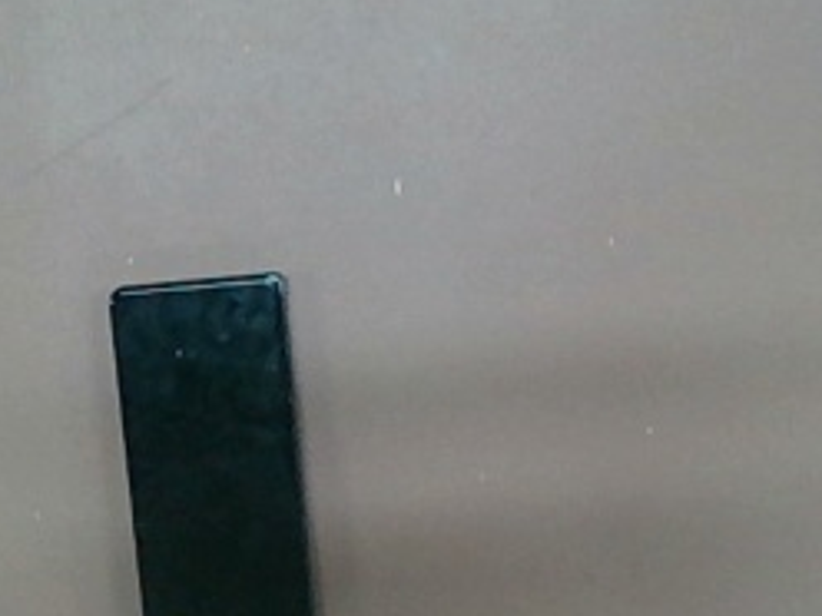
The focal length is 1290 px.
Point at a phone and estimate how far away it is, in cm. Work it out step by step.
Position in the image: (200, 346)
Edges: (127, 475), (298, 458)
Span in pixels = √((298 − 127)² + (475 − 458)²) = 172 px
True span ≈ 7.1 cm
Distance = focal length × true span / span in pixels = 1290 × 7.1 / 172 = 53.2 cm
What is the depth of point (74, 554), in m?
0.545
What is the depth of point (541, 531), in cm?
54.0
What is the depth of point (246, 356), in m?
0.524
